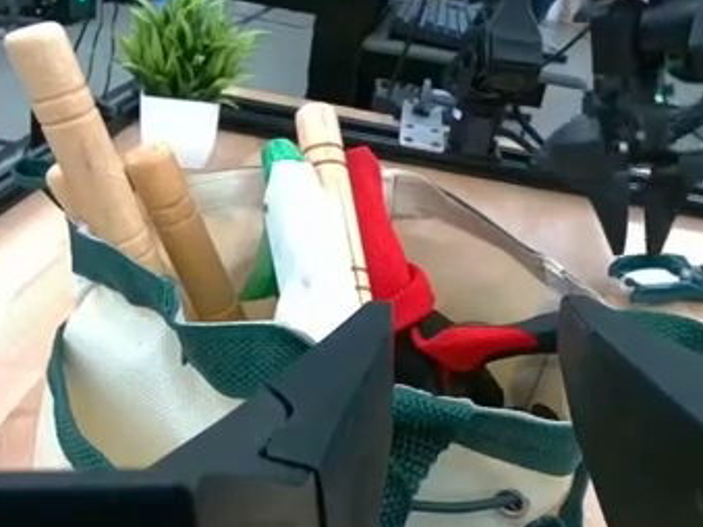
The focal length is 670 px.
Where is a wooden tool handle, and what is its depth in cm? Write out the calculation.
Position in the image: (42, 59)
Endpoints: (62, 163), (111, 142)
Size in the image = sqrt((111 - 62)^2 + (163 - 142)^2) = 53 px
Actual size ≈ 1.5 cm
Distance from the camera = focal length * actual size / size in the image = 670 * 1.5 / 53 = 19.0 cm
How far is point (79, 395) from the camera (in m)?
0.200
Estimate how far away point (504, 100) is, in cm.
73.9
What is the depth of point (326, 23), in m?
1.031
